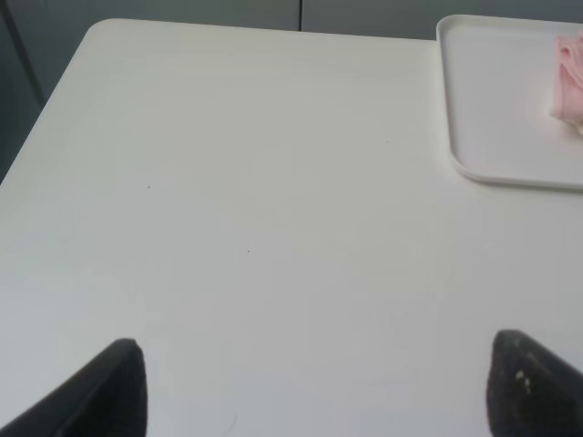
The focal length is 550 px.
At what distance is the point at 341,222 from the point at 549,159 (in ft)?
0.72

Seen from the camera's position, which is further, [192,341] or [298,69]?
[298,69]

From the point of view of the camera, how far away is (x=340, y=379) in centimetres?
38.0

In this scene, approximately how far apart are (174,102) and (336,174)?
0.18 m

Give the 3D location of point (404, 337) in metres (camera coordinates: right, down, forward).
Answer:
(0.083, 0.087, 0.403)

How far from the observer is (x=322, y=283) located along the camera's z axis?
0.43m

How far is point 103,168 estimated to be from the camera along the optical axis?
49.5cm

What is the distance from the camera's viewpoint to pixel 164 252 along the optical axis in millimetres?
441

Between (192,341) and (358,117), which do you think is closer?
(192,341)

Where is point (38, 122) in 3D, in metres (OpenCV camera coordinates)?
(-0.237, -0.089, 0.528)

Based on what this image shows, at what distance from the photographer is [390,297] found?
16.73 inches

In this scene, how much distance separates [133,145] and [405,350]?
0.30 meters

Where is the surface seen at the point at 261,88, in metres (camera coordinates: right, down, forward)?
(-0.029, -0.134, 0.578)

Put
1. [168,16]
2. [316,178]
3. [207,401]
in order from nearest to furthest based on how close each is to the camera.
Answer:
[207,401]
[316,178]
[168,16]

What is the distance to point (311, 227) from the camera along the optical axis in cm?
46.6

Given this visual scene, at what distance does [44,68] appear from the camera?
0.76 meters

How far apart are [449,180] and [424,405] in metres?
0.22

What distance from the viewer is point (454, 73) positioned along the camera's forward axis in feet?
2.00

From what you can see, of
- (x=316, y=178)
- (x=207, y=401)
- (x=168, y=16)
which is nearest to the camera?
(x=207, y=401)

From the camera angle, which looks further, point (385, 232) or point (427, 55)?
point (427, 55)

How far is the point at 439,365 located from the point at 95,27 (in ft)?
1.69

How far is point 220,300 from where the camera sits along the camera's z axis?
41.5 centimetres

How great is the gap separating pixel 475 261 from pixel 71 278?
0.32m
